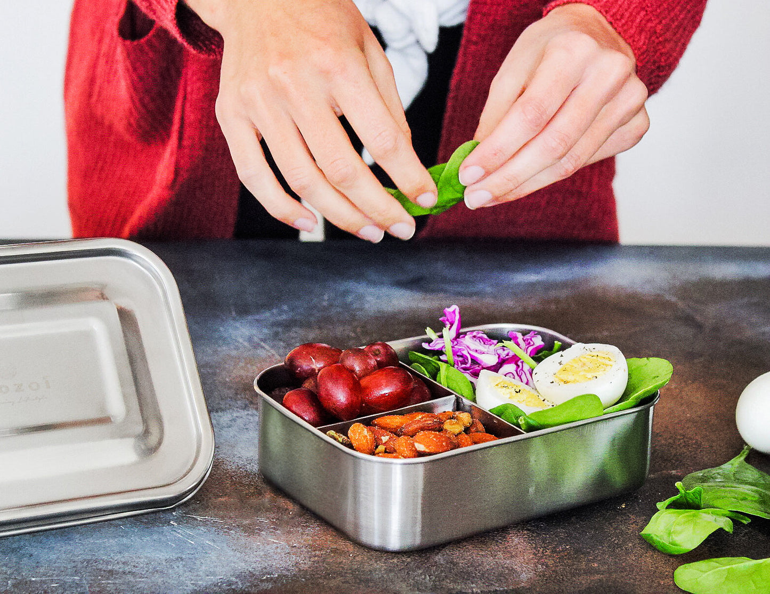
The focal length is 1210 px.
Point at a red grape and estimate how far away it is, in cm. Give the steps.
Pixel: (339, 391)
Opposite edges: (328, 366), (351, 418)
Apparent size = √((351 − 328)² + (418 − 366)²) = 57 px
Physical size ≈ 2.8 cm
Depth = focal length × physical size / apparent size = 1210 × 2.8 / 57 = 59.4 cm
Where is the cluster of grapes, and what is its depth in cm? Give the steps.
Pixel: (349, 382)
Opposite edges: (297, 382), (423, 382)
Apparent size = 423 − 297 = 126 px
Physical size ≈ 6.4 cm
Depth = focal length × physical size / apparent size = 1210 × 6.4 / 126 = 61.5 cm
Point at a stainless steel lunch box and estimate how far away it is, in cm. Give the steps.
Pixel: (451, 474)
Opposite edges: (263, 471), (648, 462)
Apparent size = √((648 − 263)² + (471 − 462)²) = 385 px
Physical size ≈ 18.2 cm
Depth = focal length × physical size / apparent size = 1210 × 18.2 / 385 = 57.2 cm
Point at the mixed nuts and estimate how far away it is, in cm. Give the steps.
Pixel: (414, 434)
Opposite edges: (326, 434), (496, 436)
Apparent size = √((496 − 326)² + (436 − 434)²) = 170 px
Physical size ≈ 8.2 cm
Depth = focal length × physical size / apparent size = 1210 × 8.2 / 170 = 58.4 cm
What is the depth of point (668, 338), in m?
0.865
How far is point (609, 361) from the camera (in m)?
0.643
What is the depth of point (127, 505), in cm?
55.8
